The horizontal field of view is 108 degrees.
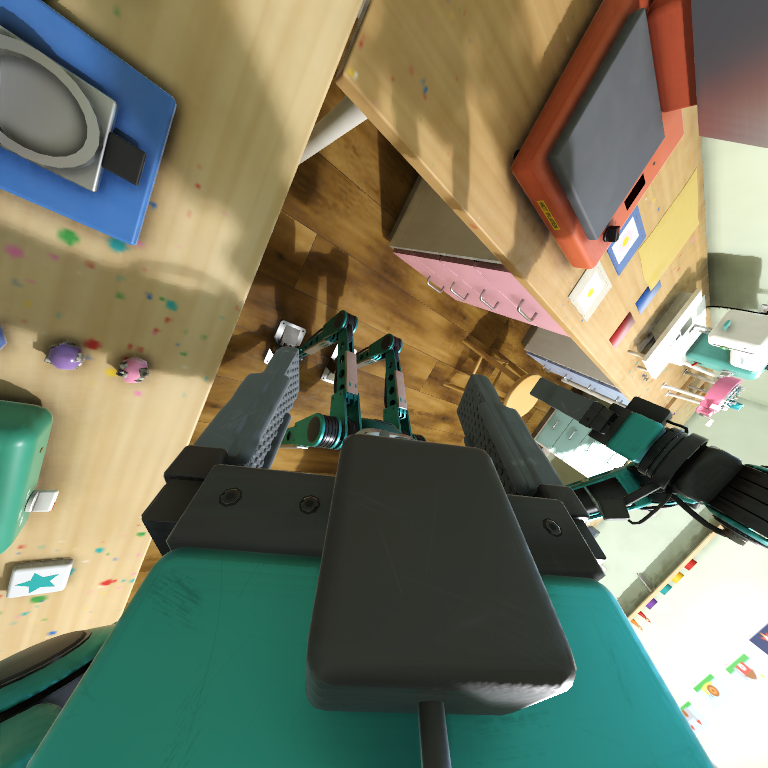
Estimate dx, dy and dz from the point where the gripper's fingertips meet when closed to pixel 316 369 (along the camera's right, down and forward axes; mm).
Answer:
(-332, -70, 1197)

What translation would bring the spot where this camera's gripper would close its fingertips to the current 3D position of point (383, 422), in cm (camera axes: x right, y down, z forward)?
(-0.1, 11.1, 63.0)

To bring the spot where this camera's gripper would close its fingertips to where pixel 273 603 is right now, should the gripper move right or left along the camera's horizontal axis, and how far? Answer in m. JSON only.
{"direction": "left", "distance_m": 0.019}

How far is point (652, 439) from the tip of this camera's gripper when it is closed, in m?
0.33

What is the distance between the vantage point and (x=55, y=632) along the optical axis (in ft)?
1.58

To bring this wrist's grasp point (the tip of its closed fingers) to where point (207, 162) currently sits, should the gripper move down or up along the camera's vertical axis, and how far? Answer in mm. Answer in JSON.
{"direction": "up", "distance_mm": 247}

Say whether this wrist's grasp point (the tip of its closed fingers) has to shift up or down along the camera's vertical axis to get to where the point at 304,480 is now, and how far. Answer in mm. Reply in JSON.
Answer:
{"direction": "down", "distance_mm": 26}

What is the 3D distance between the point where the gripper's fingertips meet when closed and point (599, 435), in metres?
0.32

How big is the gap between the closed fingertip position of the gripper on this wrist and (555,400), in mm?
305

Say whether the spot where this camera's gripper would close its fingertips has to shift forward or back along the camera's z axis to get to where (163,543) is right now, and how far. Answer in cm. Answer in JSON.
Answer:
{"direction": "back", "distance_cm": 8.7}

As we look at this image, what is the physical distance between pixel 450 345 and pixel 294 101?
1.49 metres

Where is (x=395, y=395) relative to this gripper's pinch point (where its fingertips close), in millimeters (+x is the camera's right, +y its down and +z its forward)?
(38, 40, 758)

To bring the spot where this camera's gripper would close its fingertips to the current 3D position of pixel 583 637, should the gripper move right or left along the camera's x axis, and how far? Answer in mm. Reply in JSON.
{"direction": "right", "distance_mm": 37}

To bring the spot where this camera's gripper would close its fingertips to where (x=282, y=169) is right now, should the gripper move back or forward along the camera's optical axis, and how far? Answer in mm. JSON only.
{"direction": "forward", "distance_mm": 184}

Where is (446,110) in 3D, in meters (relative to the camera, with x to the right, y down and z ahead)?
(0.090, -0.396, 0.399)

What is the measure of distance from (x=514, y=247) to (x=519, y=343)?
1.64 m

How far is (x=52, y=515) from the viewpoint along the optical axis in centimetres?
39.6

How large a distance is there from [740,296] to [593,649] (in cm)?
188.7

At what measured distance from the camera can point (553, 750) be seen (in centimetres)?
3.9

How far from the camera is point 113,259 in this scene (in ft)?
1.01
